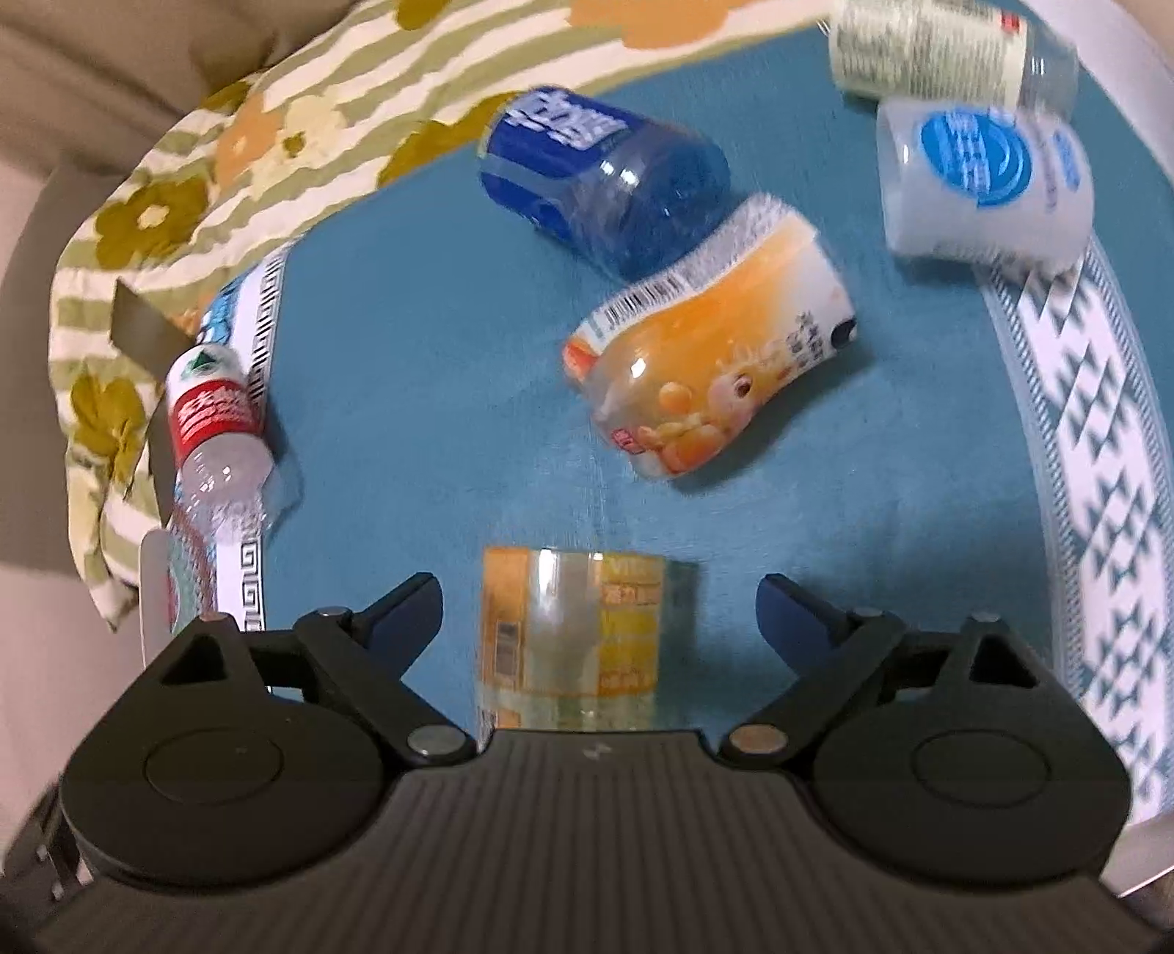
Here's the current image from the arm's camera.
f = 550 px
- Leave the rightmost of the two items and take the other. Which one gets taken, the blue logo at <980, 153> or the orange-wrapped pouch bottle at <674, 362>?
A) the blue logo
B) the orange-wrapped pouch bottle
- B
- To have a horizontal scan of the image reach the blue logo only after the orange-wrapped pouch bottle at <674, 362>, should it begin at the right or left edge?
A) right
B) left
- B
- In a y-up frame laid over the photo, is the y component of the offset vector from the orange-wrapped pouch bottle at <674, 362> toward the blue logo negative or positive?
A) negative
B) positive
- B
